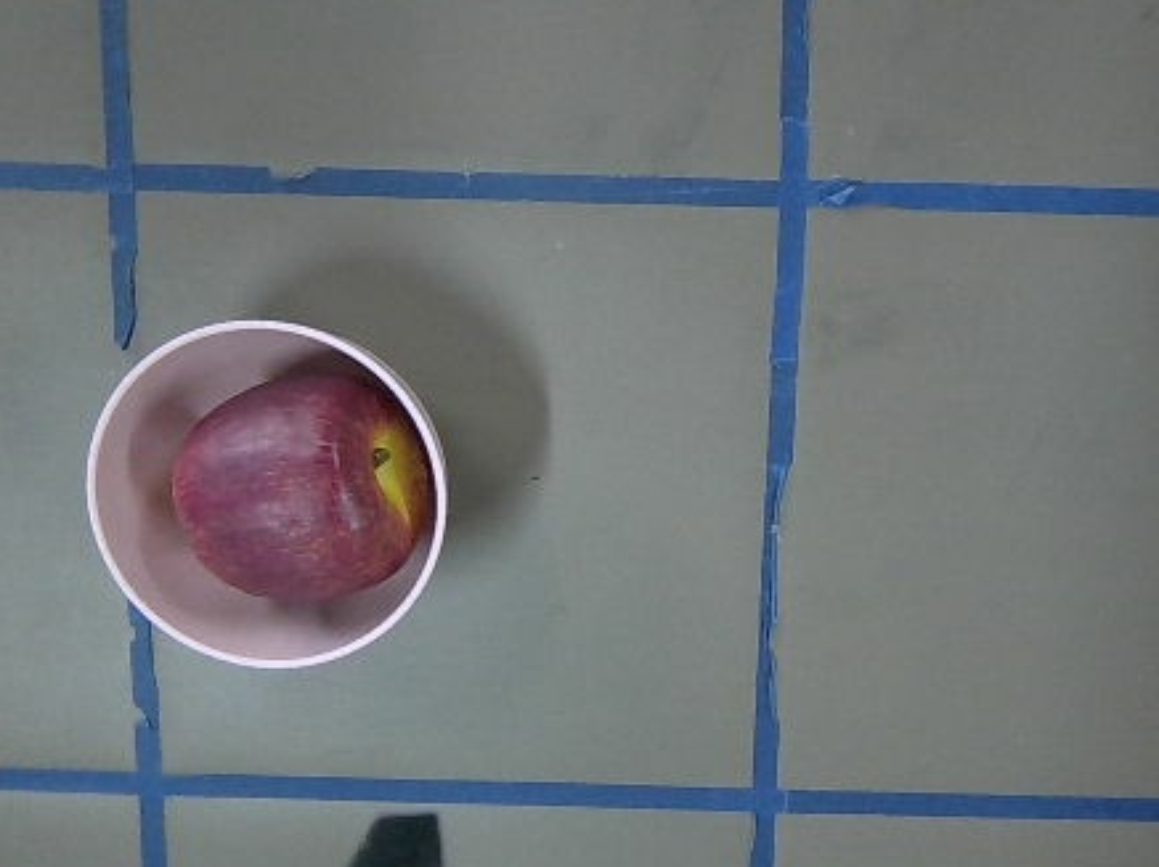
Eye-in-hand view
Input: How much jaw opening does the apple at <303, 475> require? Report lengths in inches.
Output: roughly 3.2 inches
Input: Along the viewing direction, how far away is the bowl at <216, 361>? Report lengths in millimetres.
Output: The camera is 435 millimetres from the bowl at <216, 361>.
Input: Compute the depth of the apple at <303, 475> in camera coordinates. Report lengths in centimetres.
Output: Somewhere near 40.6 centimetres.
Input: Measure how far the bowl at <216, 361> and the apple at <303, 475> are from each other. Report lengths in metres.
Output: Around 0.063 metres.
